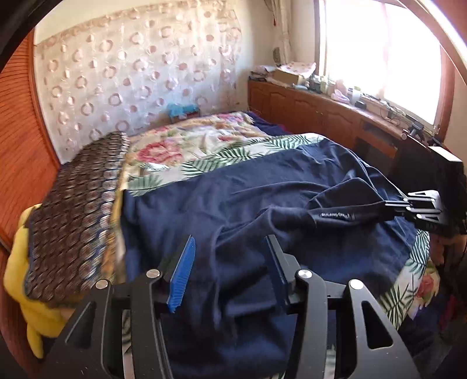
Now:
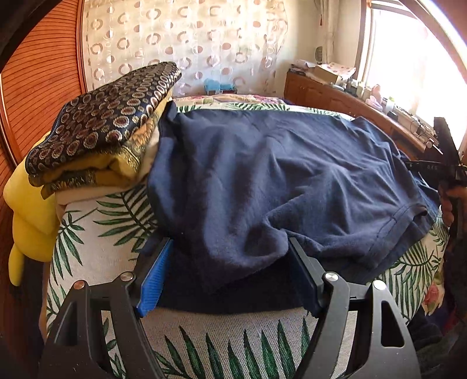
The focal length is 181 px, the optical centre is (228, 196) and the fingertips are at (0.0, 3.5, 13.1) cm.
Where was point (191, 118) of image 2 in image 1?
[149, 207]
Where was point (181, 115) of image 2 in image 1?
[139, 205]
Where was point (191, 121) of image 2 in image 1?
[150, 213]
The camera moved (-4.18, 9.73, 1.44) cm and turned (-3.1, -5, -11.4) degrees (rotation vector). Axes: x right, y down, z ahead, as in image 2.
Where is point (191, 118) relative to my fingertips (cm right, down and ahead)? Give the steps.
In image 1: (149, 207)
Lens distortion: too large to triangulate
Depth by eye: about 23.6 cm
Right of the camera: about -5.3 cm
Down from the camera: about -11.0 cm
Offset = (right, down, depth) - fingertips = (-5.3, -11.0, 23.6) - (0.0, 3.5, 13.1) = (-5.3, -14.5, 10.5) cm
Is that point where the fingertips would close? no
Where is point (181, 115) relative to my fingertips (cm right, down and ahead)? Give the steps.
In image 1: (139, 205)
Lens distortion: too large to triangulate
Depth by eye: about 23.8 cm
Right of the camera: about -6.9 cm
Down from the camera: about -11.7 cm
Offset = (right, down, depth) - fingertips = (-6.9, -11.7, 23.8) - (0.0, 3.5, 13.1) = (-6.9, -15.2, 10.7) cm
Is that point where the fingertips would close? no
